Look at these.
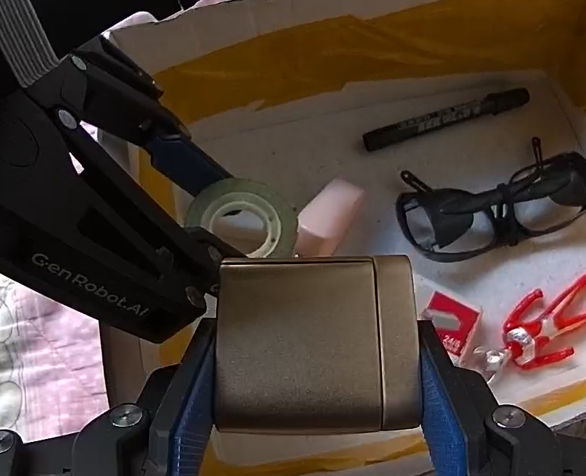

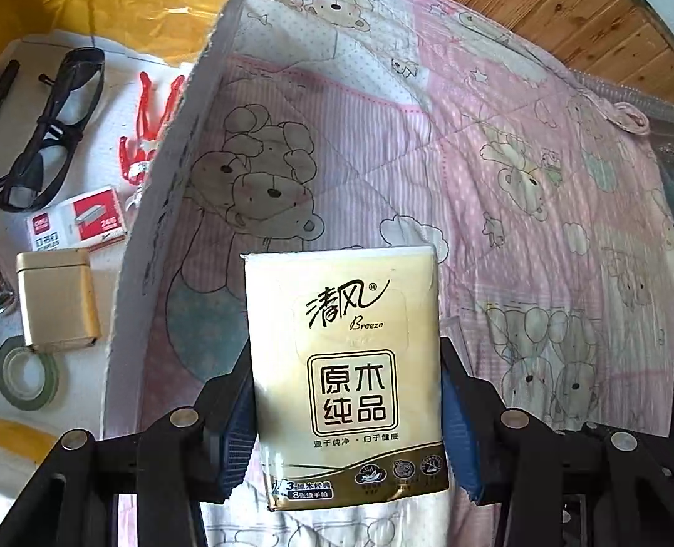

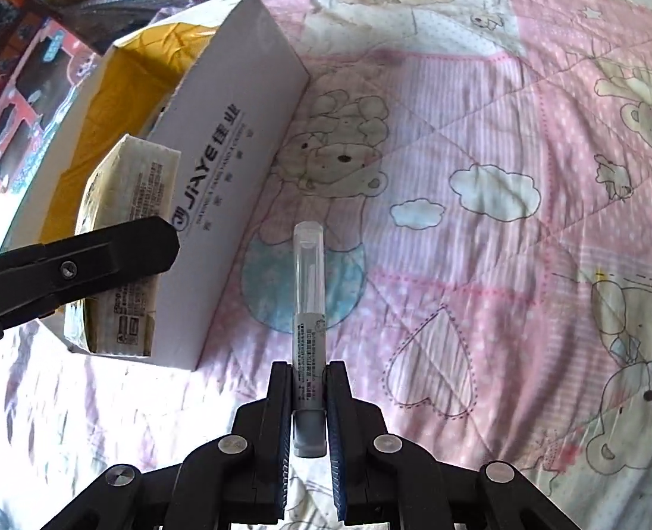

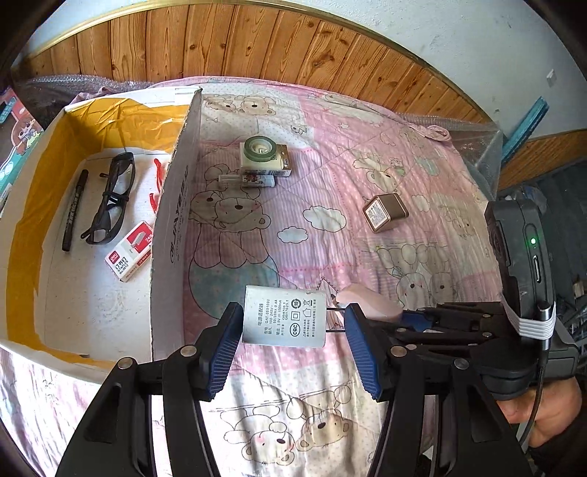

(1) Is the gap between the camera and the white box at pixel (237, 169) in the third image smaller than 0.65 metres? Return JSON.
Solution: {"value": true}
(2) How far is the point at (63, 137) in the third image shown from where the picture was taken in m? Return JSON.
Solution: {"value_m": 0.317}
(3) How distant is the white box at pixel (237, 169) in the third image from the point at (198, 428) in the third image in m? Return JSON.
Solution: {"value_m": 0.211}
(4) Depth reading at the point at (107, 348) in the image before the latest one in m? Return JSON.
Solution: {"value_m": 0.099}
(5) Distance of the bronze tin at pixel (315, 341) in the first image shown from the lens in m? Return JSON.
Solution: {"value_m": 0.107}
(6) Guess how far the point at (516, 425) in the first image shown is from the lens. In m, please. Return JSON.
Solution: {"value_m": 0.072}
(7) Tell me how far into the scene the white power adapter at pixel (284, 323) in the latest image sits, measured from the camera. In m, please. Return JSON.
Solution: {"value_m": 0.104}
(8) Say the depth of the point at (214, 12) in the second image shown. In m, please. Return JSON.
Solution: {"value_m": 0.220}
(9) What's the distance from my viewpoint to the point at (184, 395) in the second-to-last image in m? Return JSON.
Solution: {"value_m": 0.277}
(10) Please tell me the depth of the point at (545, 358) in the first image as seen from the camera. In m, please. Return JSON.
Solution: {"value_m": 0.234}
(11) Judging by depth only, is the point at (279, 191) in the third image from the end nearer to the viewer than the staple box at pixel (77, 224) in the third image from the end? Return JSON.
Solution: {"value": false}
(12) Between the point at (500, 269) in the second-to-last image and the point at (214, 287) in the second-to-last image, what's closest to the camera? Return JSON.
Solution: {"value": "point at (500, 269) in the second-to-last image"}
